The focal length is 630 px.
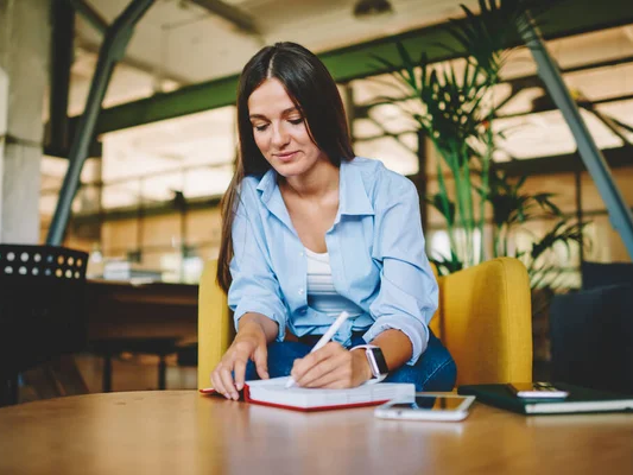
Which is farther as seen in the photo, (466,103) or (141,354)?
(141,354)

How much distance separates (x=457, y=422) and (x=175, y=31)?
26.5 feet

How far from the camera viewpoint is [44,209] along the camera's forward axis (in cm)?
828

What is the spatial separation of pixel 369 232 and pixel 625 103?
7862mm

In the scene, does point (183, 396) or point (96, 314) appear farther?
point (96, 314)

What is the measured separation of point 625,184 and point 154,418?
8.40m

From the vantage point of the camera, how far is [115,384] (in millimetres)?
5025

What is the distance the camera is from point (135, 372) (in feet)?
19.9

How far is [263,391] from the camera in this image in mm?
995

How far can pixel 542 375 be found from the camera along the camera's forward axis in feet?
19.1

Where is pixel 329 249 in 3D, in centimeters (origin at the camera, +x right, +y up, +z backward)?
(3, -3, -152)

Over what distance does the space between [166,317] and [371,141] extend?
21.9ft

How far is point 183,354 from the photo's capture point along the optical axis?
3.83 meters

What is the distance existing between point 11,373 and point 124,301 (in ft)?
2.75

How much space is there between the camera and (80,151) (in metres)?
6.59

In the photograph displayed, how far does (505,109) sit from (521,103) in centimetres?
42

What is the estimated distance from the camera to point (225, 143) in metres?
12.6

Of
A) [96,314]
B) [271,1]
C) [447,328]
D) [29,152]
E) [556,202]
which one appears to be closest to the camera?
[447,328]

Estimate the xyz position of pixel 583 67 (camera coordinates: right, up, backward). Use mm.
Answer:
(3301, 2106, -7827)

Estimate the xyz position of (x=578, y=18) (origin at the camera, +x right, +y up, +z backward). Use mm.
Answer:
(2378, 1985, -5738)

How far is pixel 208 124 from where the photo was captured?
11.7 m

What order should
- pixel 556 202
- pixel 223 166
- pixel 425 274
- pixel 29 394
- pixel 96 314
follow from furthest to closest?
1. pixel 223 166
2. pixel 556 202
3. pixel 29 394
4. pixel 96 314
5. pixel 425 274
